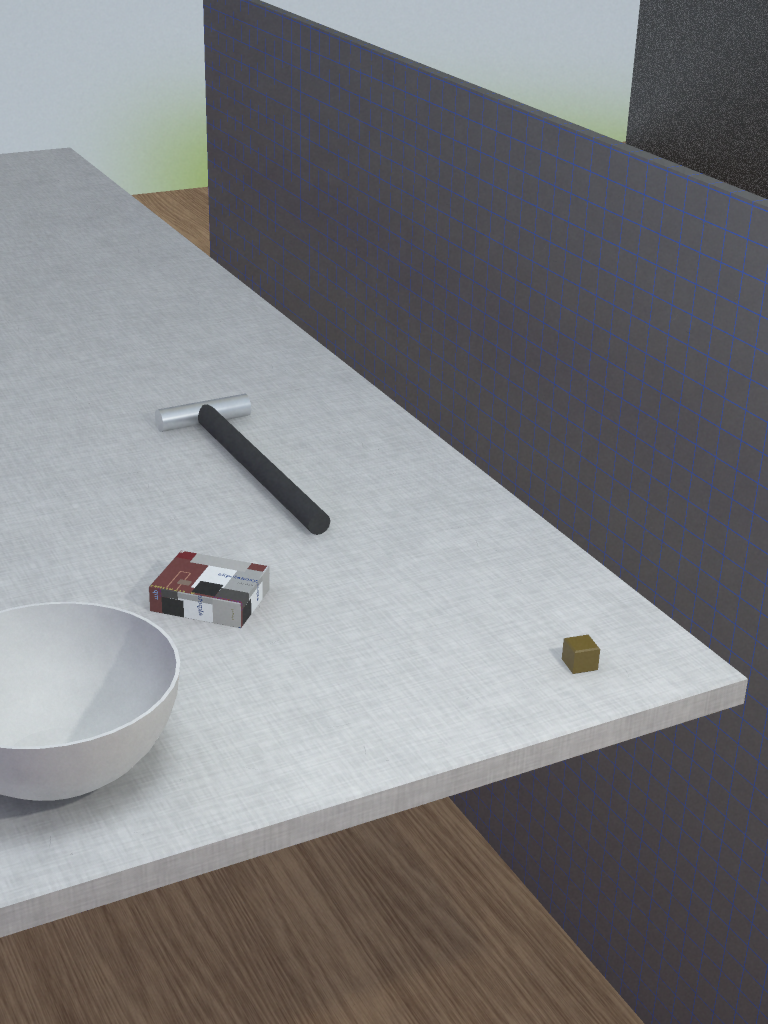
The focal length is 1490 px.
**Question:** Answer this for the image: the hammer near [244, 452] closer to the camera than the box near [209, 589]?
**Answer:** No.

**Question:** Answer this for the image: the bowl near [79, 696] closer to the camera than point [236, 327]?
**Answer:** Yes.

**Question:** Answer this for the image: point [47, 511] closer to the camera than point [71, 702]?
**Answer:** No.

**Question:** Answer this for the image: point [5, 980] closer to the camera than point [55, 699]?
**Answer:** No.

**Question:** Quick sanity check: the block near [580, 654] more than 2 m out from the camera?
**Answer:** No.

